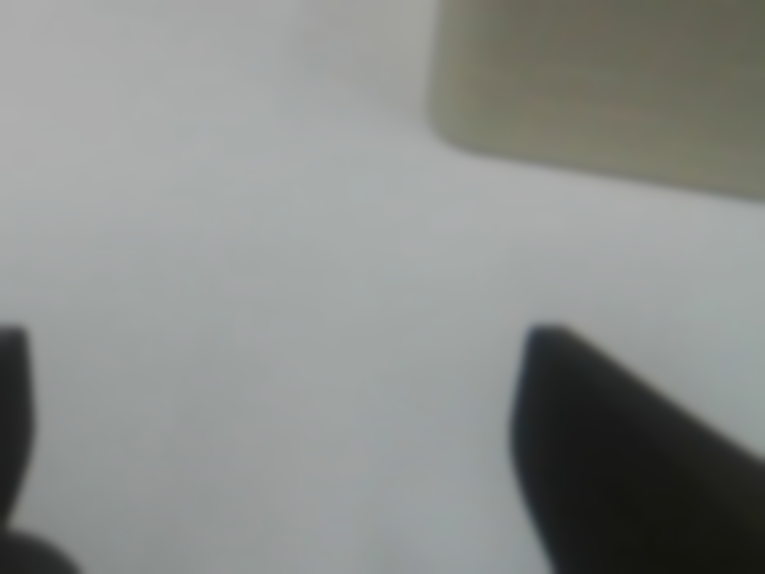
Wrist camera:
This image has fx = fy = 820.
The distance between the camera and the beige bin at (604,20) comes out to 37 centimeters.
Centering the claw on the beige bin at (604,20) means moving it 15 centimeters right and 0 centimeters up.
